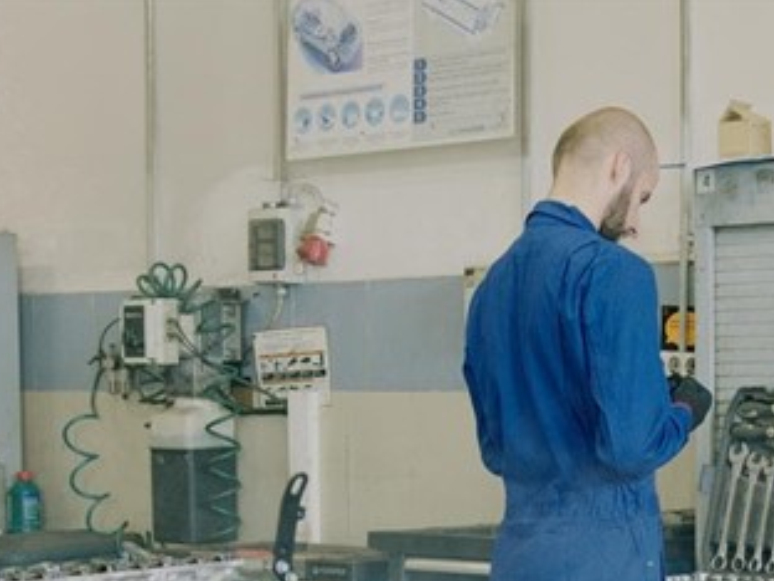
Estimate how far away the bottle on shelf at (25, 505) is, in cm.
618.8
